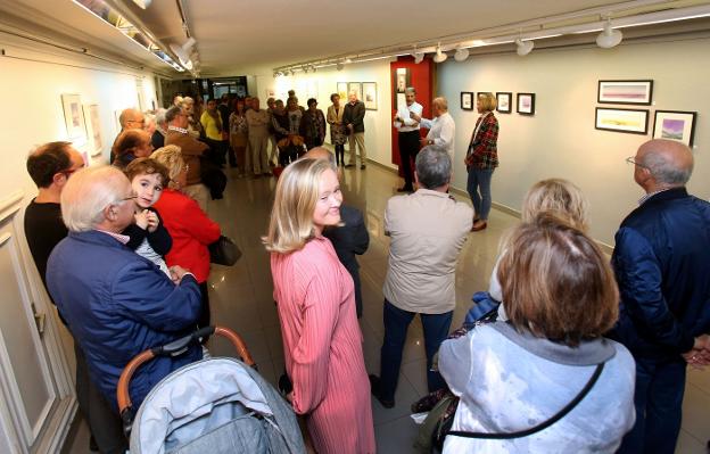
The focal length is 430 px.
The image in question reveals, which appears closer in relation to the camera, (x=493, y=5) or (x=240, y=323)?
(x=493, y=5)

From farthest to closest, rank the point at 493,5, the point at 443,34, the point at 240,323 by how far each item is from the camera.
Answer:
the point at 443,34
the point at 240,323
the point at 493,5

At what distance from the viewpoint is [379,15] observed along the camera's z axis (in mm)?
3459

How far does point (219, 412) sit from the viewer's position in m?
1.33

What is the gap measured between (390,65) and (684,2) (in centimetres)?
608

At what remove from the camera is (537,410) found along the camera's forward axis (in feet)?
3.34

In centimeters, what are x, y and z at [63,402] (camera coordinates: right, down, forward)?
(-174, 104, 255)

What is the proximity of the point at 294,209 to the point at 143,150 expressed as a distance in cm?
236

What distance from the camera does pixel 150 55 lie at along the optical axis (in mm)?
6105

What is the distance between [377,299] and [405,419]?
157 cm

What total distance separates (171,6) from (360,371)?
2.64m

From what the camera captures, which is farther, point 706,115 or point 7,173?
point 706,115

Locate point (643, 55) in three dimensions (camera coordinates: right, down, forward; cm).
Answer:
(285, -170, 423)

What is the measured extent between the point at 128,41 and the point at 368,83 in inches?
266

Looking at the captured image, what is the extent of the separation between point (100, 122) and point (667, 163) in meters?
5.23

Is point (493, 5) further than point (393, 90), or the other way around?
point (393, 90)

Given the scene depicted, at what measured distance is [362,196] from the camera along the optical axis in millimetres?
7844

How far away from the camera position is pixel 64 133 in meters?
3.38

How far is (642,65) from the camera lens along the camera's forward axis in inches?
168

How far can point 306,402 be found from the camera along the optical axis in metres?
1.47

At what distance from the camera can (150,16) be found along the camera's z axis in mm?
3186

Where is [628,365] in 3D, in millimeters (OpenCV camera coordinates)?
(681, 346, 1067)

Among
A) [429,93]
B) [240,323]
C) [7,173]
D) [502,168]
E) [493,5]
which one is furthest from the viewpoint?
[429,93]
